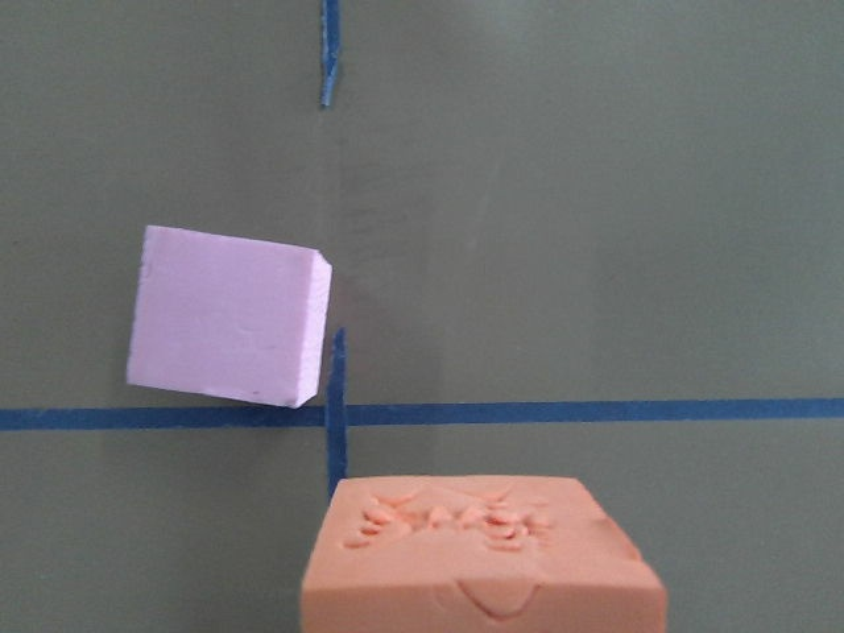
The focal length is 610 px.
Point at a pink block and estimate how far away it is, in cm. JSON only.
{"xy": [230, 309], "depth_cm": 22.4}
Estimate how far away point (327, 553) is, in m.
0.132
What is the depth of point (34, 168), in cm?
27.8
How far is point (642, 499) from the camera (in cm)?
29.0
